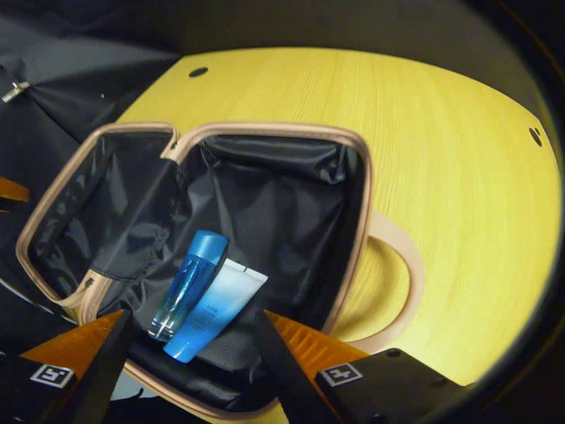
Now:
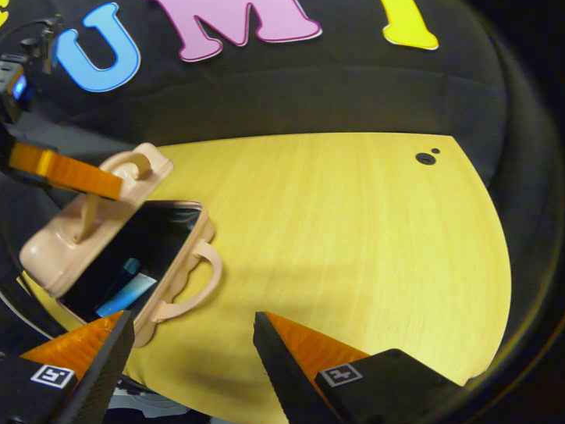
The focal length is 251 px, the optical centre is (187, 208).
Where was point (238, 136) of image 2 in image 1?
[332, 49]
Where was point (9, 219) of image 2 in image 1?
[7, 168]
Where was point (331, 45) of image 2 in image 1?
out of view
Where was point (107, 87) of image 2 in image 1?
out of view
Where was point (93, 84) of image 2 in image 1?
out of view
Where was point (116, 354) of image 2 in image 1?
on the gripper
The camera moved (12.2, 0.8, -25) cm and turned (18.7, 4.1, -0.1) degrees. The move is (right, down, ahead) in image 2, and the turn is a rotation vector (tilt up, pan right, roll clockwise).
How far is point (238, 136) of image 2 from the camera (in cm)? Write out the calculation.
Same point in image 1: (332, 49)
Lens distortion: too large to triangulate
Depth by eye ≈ 74.0 cm
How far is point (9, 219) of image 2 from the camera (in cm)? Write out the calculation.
Same point in image 1: (7, 168)
Lens distortion: too large to triangulate
Depth by eye ≈ 90.2 cm
